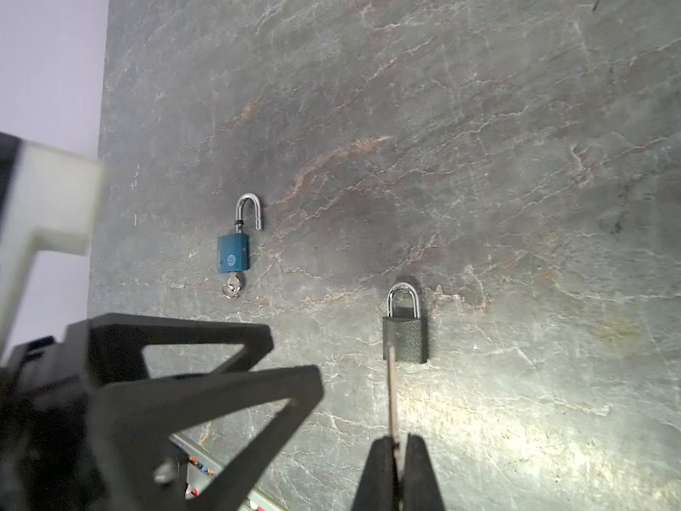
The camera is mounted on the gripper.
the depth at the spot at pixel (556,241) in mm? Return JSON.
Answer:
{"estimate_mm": 188}
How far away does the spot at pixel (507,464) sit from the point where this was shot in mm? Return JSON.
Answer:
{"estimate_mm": 203}
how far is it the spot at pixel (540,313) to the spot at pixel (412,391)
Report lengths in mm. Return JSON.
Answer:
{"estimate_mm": 102}
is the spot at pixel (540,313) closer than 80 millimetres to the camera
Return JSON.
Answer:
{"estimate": false}
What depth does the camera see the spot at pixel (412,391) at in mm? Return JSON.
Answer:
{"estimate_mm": 248}
